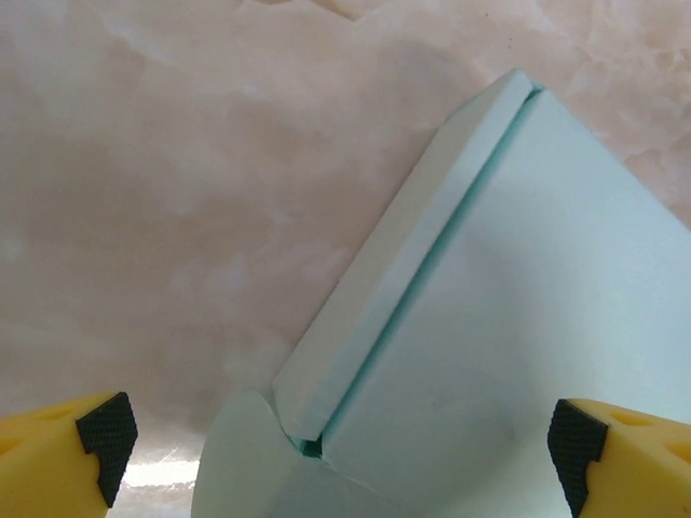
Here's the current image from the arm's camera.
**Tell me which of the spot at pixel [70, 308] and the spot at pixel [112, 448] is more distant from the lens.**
spot at pixel [70, 308]

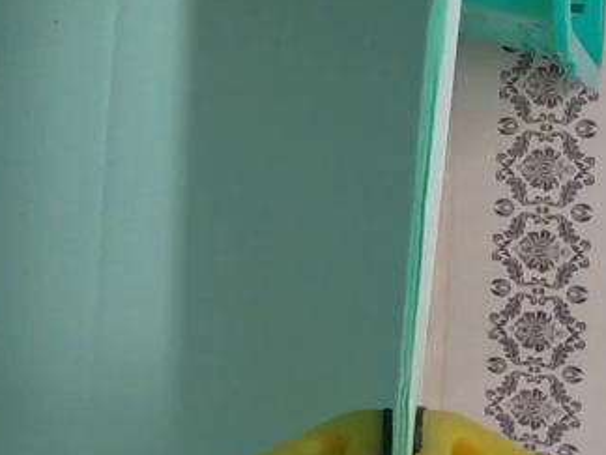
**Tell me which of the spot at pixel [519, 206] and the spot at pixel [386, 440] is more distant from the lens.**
spot at pixel [519, 206]

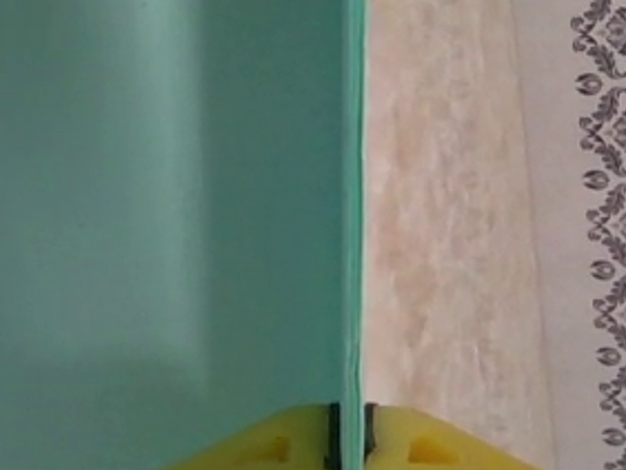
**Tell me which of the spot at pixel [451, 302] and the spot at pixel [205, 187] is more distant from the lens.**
spot at pixel [451, 302]

